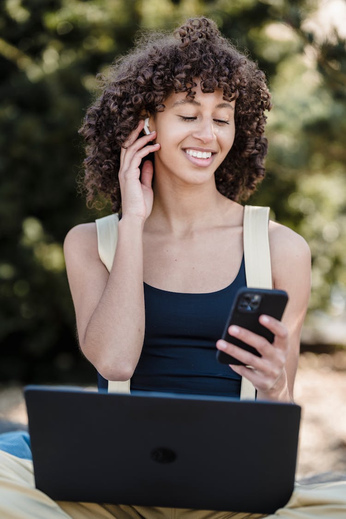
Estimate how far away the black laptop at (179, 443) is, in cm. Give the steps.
Endpoints: (29, 438), (297, 455)
Actual size ≈ 35.9 cm
Apparent size = √((297 - 29)² + (455 - 438)²) = 269 px
Focal length ≈ 1600 px
Depth = focal length × actual size / apparent size = 1600 × 35.9 / 269 = 213.5 cm
